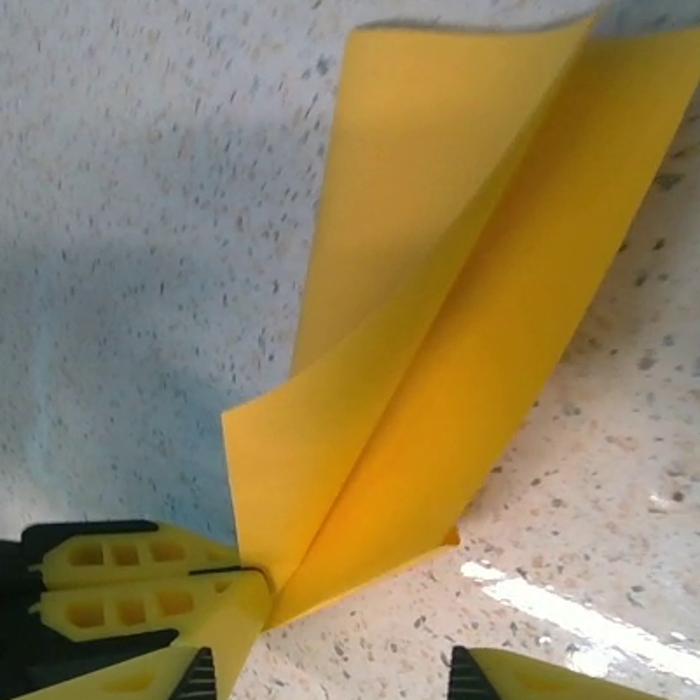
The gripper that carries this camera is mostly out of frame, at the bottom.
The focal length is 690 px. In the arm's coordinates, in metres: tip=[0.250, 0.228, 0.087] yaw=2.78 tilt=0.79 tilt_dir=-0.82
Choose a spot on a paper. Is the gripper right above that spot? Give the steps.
Paper: at (561, 105)
Going straight down, the gripper lands at: (575, 542)
Gap right in the image ≈ -0.003 m
Gap up in the image ≈ 0.091 m
Image right, in the arm's axes = (cos(yaw), sin(yaw)) = (cos(2.78), sin(2.78)) = (-0.935, 0.354)
Image up, in the arm's axes = (-sin(yaw), cos(yaw)) = (-0.354, -0.935)
Move = gap right × image right + gap up × image up = -0.003 × (-0.935, 0.354) + 0.091 × (-0.354, -0.935) = (-0.029, -0.086) m
Goal = tip + move = (0.250, 0.228) + (-0.029, -0.086) = (0.221, 0.142) m
Length of the move = √((-0.029)² + (-0.086)²) = 0.091 m
Lined up (within 0.02 m)? 0.091 ≥ 0.02, so no
